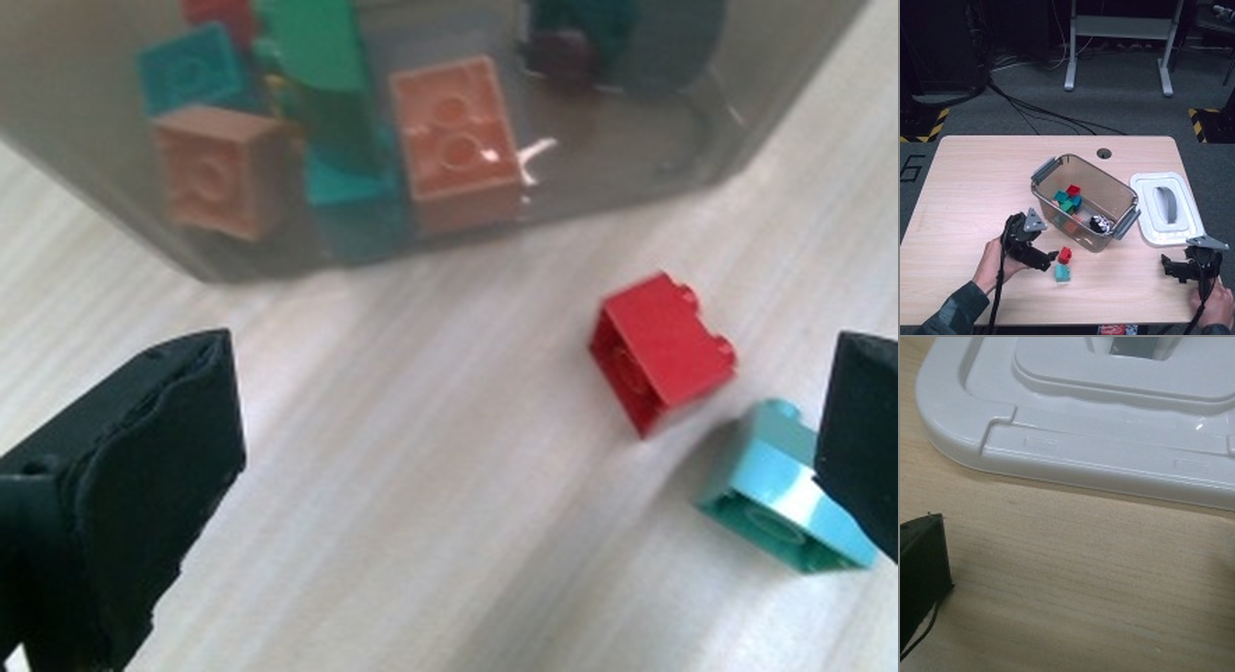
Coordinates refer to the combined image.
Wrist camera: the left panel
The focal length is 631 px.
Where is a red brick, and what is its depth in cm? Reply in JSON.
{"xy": [662, 352], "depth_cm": 15.2}
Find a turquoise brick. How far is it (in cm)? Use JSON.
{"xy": [780, 488], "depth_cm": 13.7}
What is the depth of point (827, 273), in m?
0.190
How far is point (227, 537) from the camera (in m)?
0.171
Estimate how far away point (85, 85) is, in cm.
11.2
